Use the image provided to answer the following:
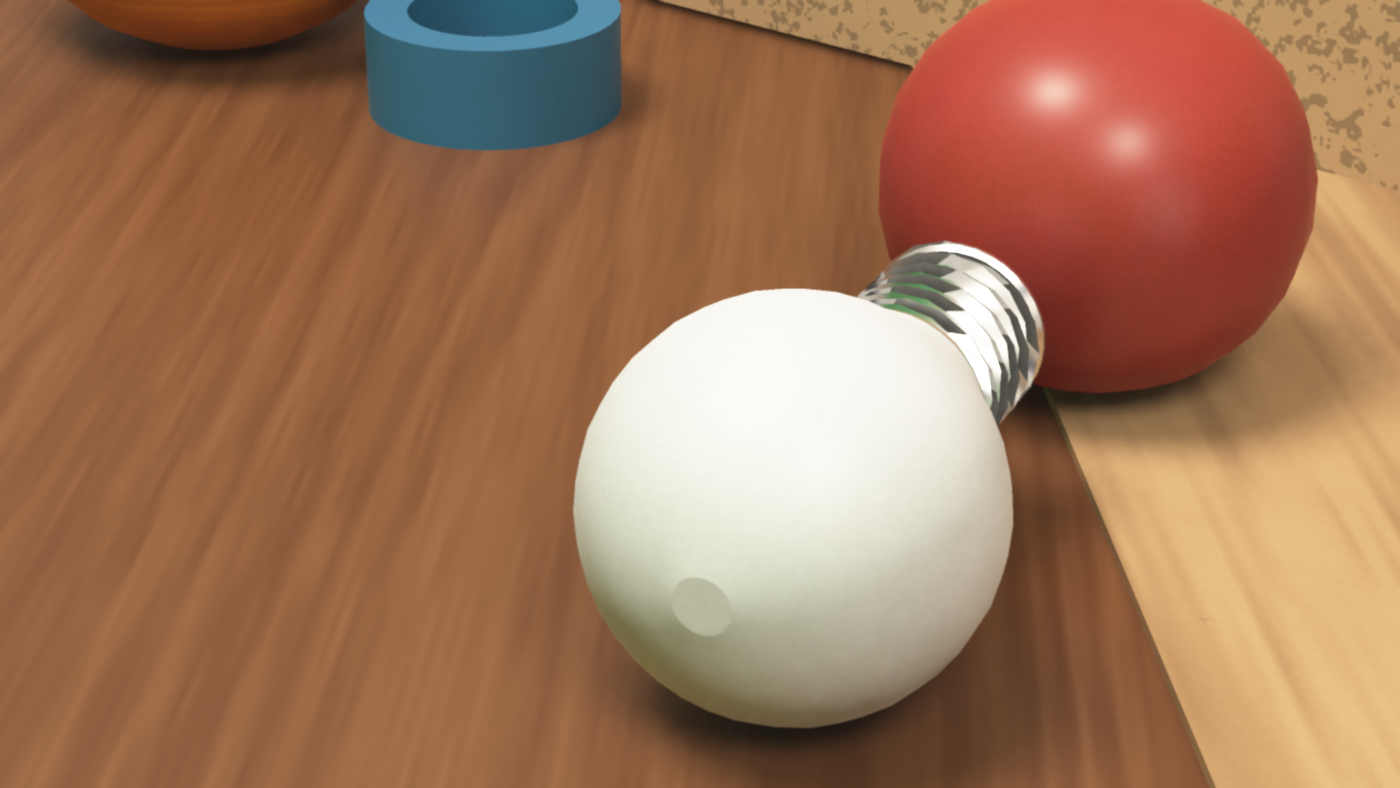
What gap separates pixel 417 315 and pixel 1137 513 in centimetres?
12.5

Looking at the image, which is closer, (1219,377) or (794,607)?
(794,607)

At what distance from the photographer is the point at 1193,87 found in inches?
15.36

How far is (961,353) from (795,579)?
0.055 meters

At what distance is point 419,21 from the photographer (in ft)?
1.762

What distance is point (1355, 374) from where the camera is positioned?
16.86 inches

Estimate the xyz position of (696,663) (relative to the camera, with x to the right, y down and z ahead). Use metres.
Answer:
(0.000, 0.031, 0.322)

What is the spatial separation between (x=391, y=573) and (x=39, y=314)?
0.105m

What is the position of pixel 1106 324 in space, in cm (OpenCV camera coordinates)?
(5.7, -1.0, 39.4)

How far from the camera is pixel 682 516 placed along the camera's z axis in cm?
31.5

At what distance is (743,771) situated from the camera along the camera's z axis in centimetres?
33.4

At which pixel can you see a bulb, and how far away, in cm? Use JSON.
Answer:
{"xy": [811, 488], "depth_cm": 31.2}

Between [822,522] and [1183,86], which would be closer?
[822,522]

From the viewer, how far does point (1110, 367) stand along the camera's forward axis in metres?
0.401

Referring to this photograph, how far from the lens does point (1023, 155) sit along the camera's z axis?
0.389 m

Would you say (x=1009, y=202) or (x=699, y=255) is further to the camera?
(x=699, y=255)

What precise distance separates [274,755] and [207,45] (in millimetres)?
247

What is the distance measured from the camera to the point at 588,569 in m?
0.331
